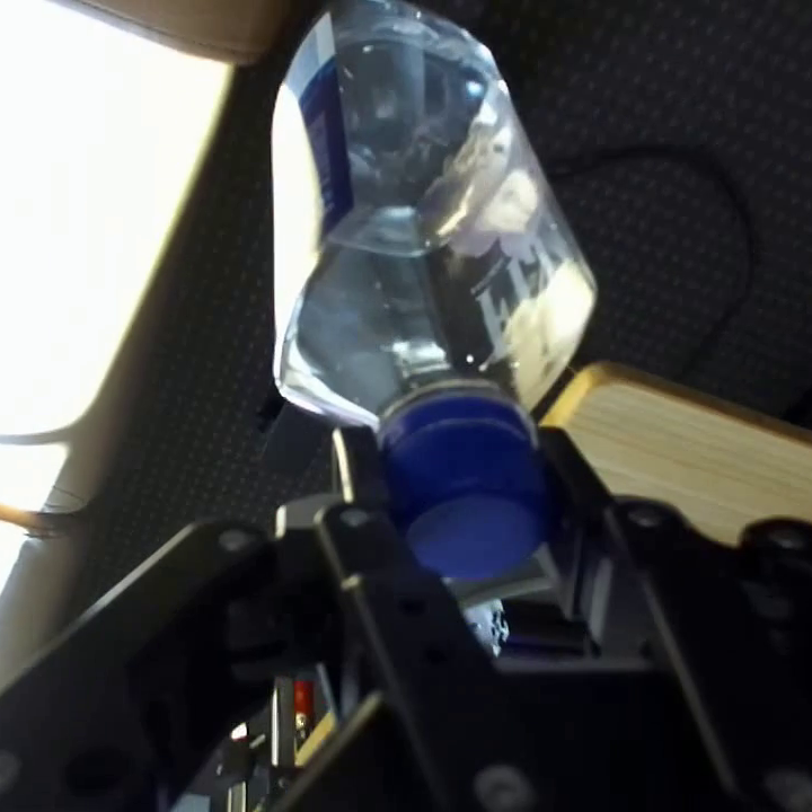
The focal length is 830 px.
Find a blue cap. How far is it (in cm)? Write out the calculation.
Location: (470, 500)
Opposite edges: (442, 393), (491, 576)
Apparent size = √((491 - 442)² + (576 - 393)²) = 189 px
Actual size ≈ 3.6 cm
Depth = focal length · actual size / apparent size = 830 · 3.6 / 189 = 15.8 cm
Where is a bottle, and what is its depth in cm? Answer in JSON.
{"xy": [431, 268], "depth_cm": 17.6}
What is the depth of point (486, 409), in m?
0.157
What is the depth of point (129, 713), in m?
0.088
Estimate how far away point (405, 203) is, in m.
0.180
